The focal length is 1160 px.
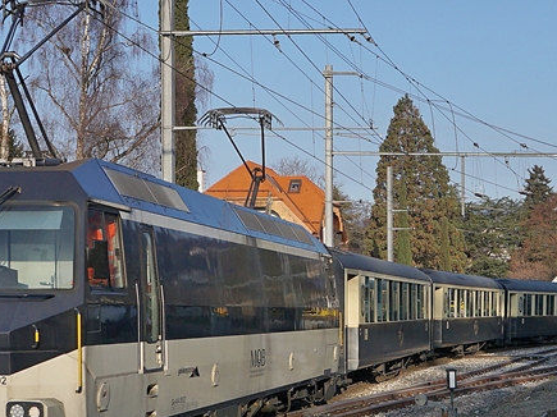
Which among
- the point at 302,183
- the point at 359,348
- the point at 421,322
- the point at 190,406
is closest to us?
the point at 190,406

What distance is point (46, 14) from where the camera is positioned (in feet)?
102

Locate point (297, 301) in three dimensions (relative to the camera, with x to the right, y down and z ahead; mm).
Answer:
(322, 1527, 18970)

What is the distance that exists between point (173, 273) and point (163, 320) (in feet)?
2.01

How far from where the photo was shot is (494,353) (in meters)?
42.3

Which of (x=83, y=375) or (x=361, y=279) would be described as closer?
(x=83, y=375)

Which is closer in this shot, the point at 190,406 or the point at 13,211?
the point at 13,211

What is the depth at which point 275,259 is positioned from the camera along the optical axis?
17697 millimetres

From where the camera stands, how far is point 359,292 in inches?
981

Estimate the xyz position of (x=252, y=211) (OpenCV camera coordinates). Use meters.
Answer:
(-0.37, 0.05, 17.24)

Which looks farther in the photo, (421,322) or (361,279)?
(421,322)

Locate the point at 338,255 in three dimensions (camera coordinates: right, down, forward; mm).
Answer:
(1244, 964, 23718)

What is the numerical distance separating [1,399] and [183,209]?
3.98m

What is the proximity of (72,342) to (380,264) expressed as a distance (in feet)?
58.1

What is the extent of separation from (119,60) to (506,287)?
59.2 feet

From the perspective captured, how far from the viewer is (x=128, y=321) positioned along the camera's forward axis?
11217mm

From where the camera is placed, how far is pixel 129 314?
442 inches

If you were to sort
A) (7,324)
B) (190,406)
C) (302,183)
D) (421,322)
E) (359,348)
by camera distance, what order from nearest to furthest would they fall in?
(7,324), (190,406), (359,348), (421,322), (302,183)

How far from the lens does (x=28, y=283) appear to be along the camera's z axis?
1044cm

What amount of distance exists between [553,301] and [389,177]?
9371 mm

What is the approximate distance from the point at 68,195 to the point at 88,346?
1.38 meters

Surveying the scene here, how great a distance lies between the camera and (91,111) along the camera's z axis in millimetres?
34263

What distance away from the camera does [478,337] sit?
39.5 meters
